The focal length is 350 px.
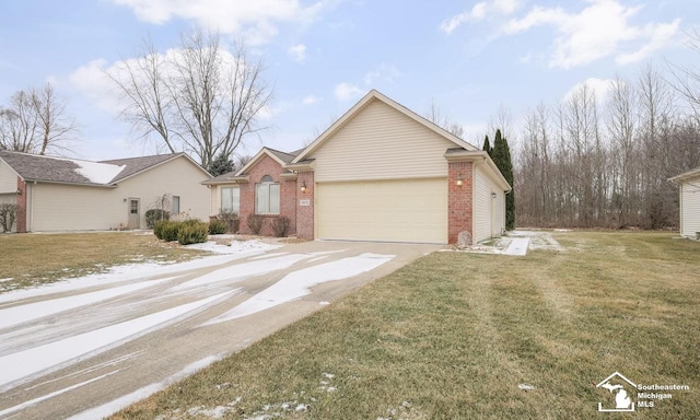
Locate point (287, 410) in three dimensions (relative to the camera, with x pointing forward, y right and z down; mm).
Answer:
(2189, -398, 1271)

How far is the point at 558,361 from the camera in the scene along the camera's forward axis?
2889 mm

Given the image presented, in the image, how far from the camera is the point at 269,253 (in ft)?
33.0

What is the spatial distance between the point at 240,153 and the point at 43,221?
16668 mm

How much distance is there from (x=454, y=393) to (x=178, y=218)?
19.7 m

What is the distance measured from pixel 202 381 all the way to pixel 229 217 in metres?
15.9

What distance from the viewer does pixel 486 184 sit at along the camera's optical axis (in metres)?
14.5

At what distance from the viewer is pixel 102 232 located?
19.7m

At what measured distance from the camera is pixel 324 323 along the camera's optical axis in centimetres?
390

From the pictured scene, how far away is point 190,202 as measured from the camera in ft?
86.2

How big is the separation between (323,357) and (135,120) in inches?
1350

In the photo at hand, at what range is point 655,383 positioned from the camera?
8.38 ft

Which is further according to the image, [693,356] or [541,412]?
[693,356]

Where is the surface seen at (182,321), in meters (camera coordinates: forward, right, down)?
(4.12, -2.00, 1.32)

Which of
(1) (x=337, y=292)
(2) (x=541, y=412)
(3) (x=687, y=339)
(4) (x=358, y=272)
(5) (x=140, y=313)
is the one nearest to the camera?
(2) (x=541, y=412)

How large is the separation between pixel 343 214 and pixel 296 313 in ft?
30.2

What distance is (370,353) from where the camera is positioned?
121 inches

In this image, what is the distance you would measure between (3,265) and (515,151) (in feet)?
111

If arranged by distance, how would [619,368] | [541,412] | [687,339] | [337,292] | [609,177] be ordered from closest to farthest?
[541,412]
[619,368]
[687,339]
[337,292]
[609,177]

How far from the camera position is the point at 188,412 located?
2188 mm

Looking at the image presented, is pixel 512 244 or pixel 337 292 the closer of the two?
pixel 337 292

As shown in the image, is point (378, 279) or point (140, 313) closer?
point (140, 313)

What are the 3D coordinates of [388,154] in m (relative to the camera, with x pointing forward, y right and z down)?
(12.52, 1.41, -2.00)
